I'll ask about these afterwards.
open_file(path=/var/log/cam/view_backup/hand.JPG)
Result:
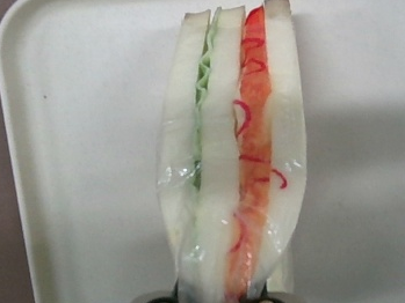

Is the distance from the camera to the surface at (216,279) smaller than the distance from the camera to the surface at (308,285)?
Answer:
Yep
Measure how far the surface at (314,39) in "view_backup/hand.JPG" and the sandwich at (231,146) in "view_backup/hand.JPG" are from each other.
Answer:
The surface at (314,39) in "view_backup/hand.JPG" and the sandwich at (231,146) in "view_backup/hand.JPG" are 9.5 centimeters apart.
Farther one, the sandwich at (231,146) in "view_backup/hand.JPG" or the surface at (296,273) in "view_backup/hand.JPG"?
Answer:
Of the sandwich at (231,146) in "view_backup/hand.JPG" and the surface at (296,273) in "view_backup/hand.JPG", the more remote from the camera is the surface at (296,273) in "view_backup/hand.JPG".
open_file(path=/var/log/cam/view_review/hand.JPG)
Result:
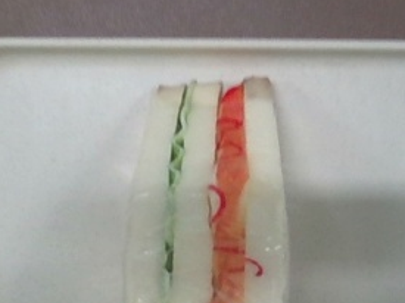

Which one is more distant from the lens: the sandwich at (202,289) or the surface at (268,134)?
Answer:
In terms of distance to the camera, between the sandwich at (202,289) and the surface at (268,134) the larger belongs to the surface at (268,134).
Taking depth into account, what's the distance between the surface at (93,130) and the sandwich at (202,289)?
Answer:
The distance separating the surface at (93,130) and the sandwich at (202,289) is roughly 10.2 centimeters.
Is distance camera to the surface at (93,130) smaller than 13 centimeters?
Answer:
Nope
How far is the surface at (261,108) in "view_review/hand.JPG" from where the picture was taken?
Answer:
The surface at (261,108) in "view_review/hand.JPG" lies at roughly 22.4 centimeters from the camera.
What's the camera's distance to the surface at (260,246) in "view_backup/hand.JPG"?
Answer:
By my estimate, the surface at (260,246) in "view_backup/hand.JPG" is 13.8 centimeters from the camera.
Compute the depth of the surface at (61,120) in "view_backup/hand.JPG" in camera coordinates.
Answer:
The surface at (61,120) in "view_backup/hand.JPG" sits 24.3 centimeters from the camera.
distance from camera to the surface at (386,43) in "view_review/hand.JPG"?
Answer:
The camera is separated from the surface at (386,43) in "view_review/hand.JPG" by 23.0 centimeters.
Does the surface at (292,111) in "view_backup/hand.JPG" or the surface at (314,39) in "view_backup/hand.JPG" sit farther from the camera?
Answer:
Checking the surface at (292,111) in "view_backup/hand.JPG" against the surface at (314,39) in "view_backup/hand.JPG", the farther from the camera turns out to be the surface at (314,39) in "view_backup/hand.JPG".
